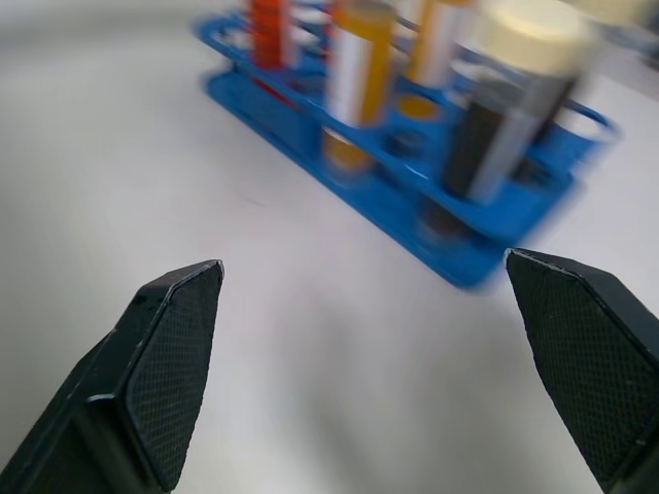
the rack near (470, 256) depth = 8 inches
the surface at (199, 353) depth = 3 inches
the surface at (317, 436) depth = 6 inches
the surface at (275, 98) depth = 10 inches
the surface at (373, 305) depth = 8 inches
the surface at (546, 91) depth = 6 inches
